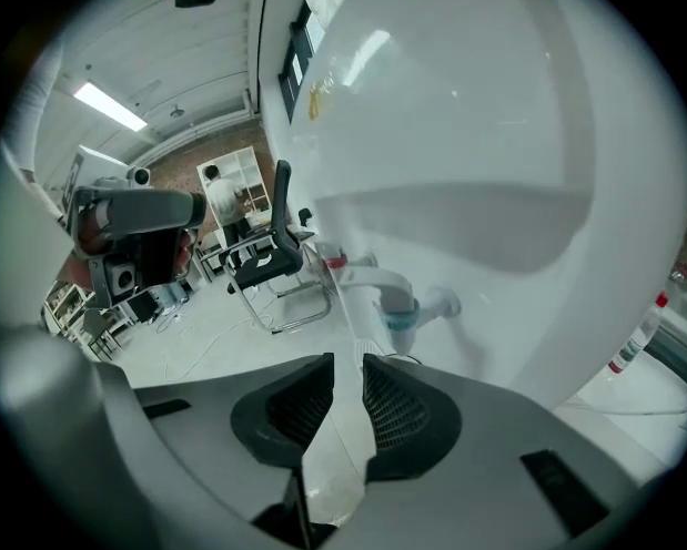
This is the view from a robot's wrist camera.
What depth does the camera see the floor at (212, 333) at in feet? No need to be exact.
Answer: 4
What depth does the camera see pixel (221, 165) at in feet? No need to be exact.
Answer: 7
What depth does the camera see pixel (208, 257) at in feet? No need to be exact.
Answer: 8
What depth does the camera see pixel (202, 327) at in feet? No need to be exact.
Answer: 4
What depth does the camera see pixel (286, 263) at in feet? No need to be exact.
Answer: 3
What depth does the camera see pixel (319, 294) at in feet? No need to be exact.
Answer: 4
Taking 0.09 feet as the threshold, is pixel (303, 407) beyond it from the camera?
Answer: yes
